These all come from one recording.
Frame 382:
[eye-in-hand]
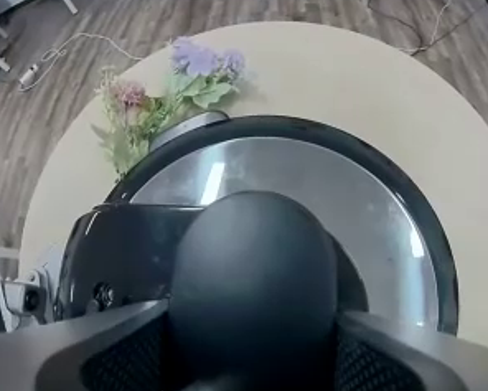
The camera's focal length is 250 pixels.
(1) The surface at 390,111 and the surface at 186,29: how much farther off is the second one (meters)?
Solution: 1.202
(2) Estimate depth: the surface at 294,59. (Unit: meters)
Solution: 0.462
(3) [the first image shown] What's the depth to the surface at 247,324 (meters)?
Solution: 0.087
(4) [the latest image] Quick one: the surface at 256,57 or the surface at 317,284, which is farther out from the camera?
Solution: surface at 256,57
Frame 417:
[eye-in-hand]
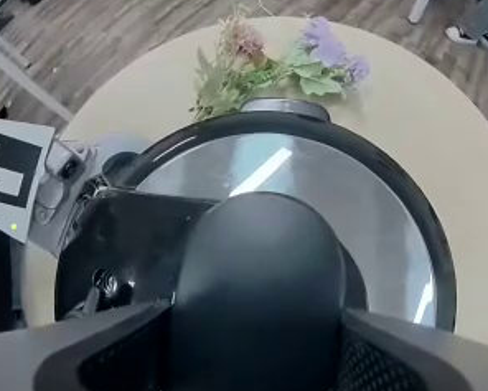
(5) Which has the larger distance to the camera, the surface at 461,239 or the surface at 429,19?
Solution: surface at 429,19
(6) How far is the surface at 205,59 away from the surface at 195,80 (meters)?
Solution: 0.074
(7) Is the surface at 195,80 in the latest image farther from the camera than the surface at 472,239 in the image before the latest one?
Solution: Yes.
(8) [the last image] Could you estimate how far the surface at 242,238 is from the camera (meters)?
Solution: 0.094
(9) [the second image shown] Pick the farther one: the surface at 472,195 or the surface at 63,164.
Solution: surface at 472,195
